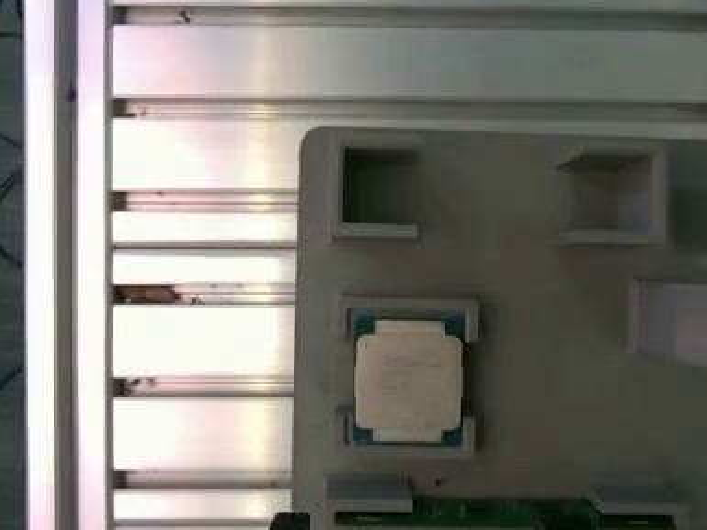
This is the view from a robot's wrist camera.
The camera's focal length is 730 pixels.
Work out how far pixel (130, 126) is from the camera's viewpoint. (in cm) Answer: 31.3 centimeters
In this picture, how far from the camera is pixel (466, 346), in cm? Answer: 30.8 centimeters
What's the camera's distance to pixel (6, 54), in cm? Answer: 112.6 centimeters
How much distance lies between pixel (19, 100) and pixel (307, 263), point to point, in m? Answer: 0.991 meters
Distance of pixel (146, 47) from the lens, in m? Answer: 0.313 meters
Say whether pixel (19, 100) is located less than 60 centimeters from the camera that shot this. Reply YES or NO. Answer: NO
